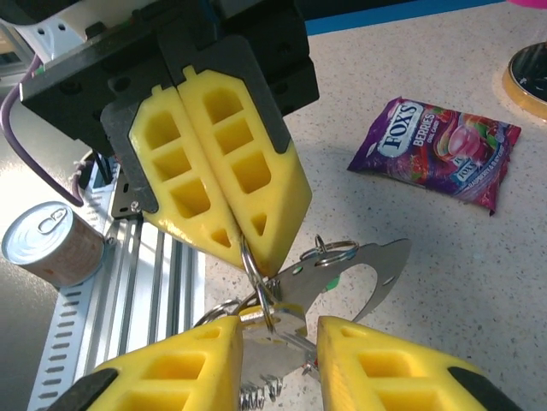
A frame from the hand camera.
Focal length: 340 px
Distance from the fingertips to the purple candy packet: 0.355 m.
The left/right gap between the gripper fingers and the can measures 0.227 m left.
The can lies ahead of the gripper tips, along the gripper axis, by 0.211 m.
